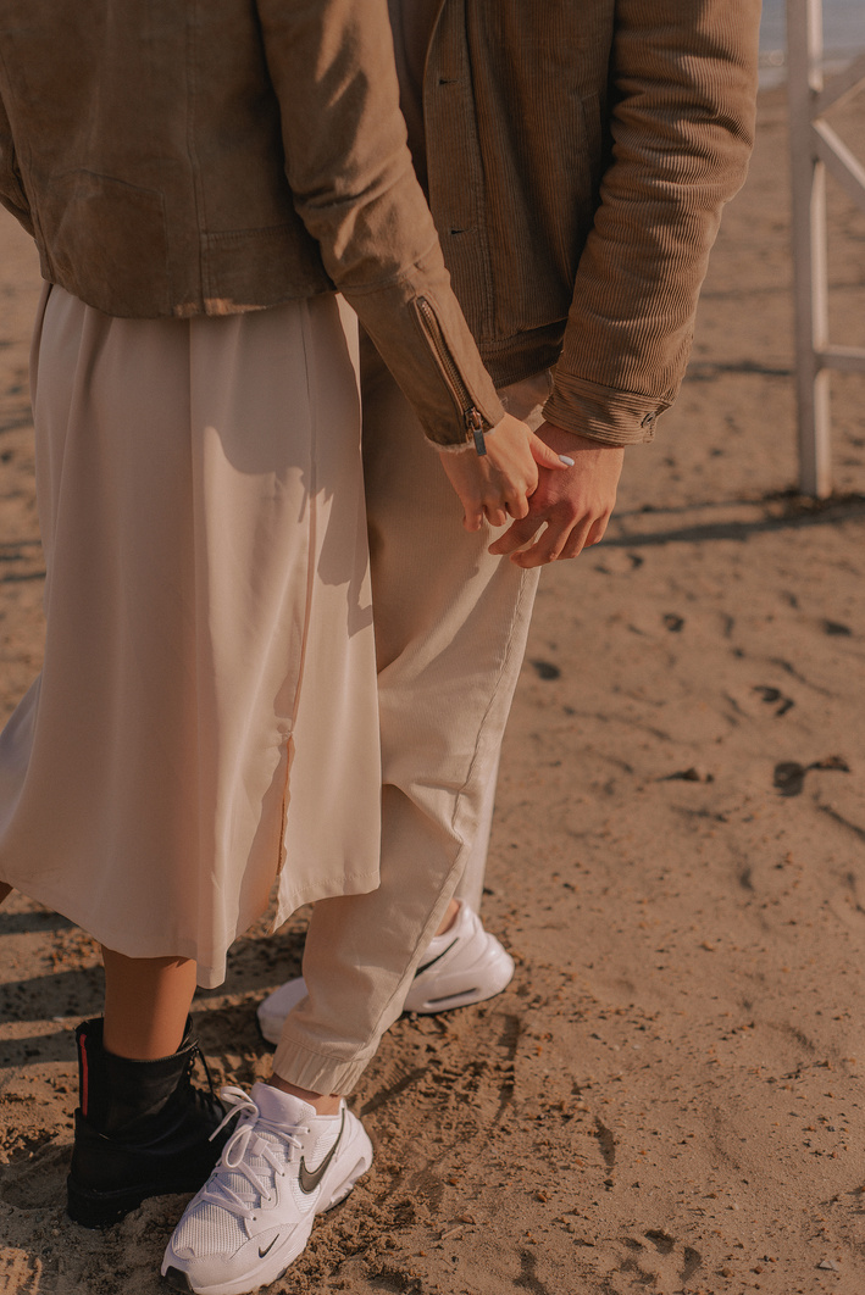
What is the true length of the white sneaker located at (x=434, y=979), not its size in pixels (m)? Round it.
Around 0.31 m long.
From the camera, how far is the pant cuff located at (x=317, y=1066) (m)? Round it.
I'd estimate 1.86 m.
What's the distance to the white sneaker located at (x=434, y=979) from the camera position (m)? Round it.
Depth: 2.15 m.
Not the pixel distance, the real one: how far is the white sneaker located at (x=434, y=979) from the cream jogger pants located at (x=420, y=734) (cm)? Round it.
I'd say 48 cm.
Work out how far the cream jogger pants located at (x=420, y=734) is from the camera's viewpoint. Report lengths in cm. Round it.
Approximately 179 cm.
